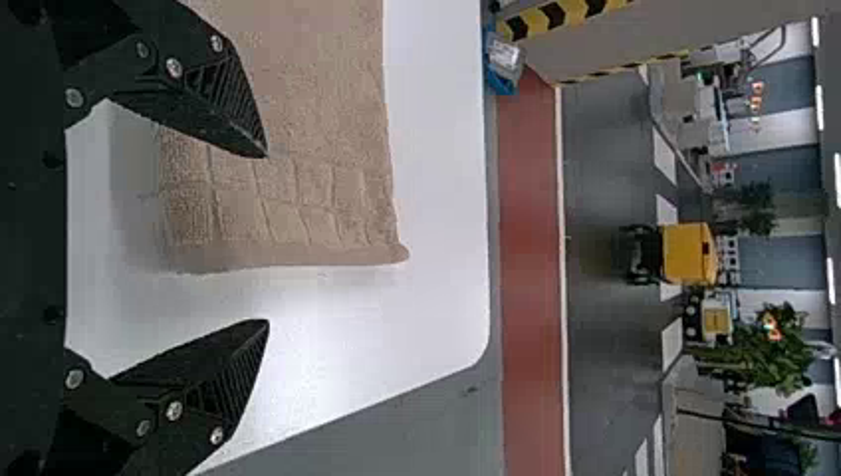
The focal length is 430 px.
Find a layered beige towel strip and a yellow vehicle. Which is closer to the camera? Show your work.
Layered beige towel strip: at (296, 209), depth ≈ 24.8 cm
Yellow vehicle: at (673, 248), depth ≈ 412.6 cm
Comparison: 24.8 < 412.6
Closer: layered beige towel strip
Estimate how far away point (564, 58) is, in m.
2.456
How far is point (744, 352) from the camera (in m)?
7.113
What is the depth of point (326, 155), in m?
0.270
